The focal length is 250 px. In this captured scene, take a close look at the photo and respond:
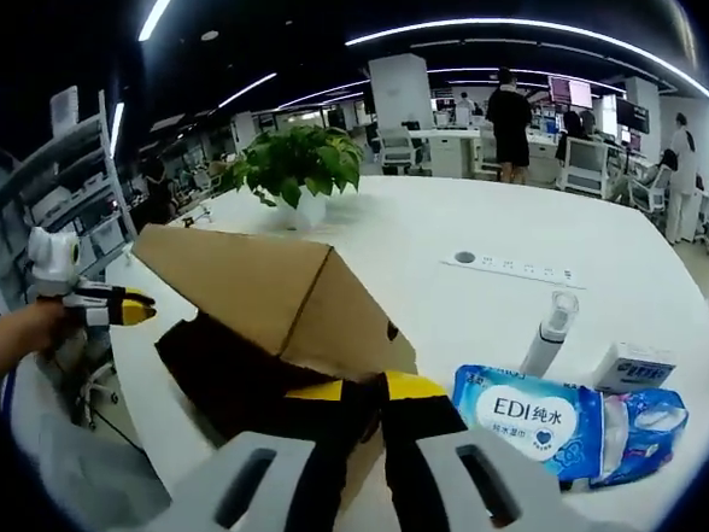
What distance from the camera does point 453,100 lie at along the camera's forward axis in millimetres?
4652

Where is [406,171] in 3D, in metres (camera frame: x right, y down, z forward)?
(0.730, -1.321, 3.341)

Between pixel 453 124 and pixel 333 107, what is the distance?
2.87 m

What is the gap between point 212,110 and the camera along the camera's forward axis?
475.0 centimetres

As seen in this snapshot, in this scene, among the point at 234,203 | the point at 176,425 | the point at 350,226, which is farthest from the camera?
the point at 234,203

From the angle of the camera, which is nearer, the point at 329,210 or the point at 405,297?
the point at 405,297

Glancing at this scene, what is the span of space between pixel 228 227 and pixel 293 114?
5836mm

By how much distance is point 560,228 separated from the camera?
1.571ft

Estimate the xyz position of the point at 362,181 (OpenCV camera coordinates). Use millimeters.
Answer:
(33, -371, 1073)

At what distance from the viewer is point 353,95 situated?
505.7 cm

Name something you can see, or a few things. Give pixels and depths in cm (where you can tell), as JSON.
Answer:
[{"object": "white power strip", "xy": [515, 267], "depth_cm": 40.0}, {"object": "white slim bottle", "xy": [549, 333], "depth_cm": 17.8}, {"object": "small white carton", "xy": [633, 368]}, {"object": "potted green plant", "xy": [297, 170], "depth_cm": 58.2}, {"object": "box", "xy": [268, 296]}]

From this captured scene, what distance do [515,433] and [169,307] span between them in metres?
0.67

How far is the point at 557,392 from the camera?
0.548 feet

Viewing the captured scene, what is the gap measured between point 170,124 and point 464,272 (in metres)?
6.97

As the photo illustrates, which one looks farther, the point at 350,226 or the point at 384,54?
the point at 384,54

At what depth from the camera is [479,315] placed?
329 millimetres

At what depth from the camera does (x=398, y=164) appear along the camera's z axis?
10.389 ft

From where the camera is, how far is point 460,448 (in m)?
0.05
